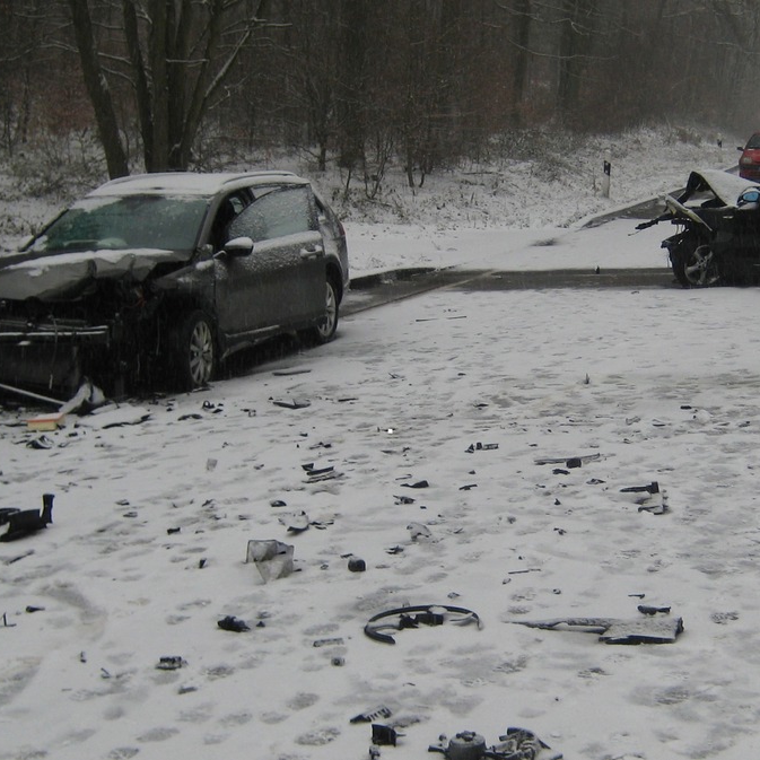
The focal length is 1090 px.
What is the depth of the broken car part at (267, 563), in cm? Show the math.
Endpoints: (245, 560), (294, 560)
Physical size ≈ 23.4 cm
Apparent size = 294 − 245 = 49 px
Depth = focal length × physical size ÷ apparent size = 1090 × 23.4 ÷ 49 = 520.5 cm
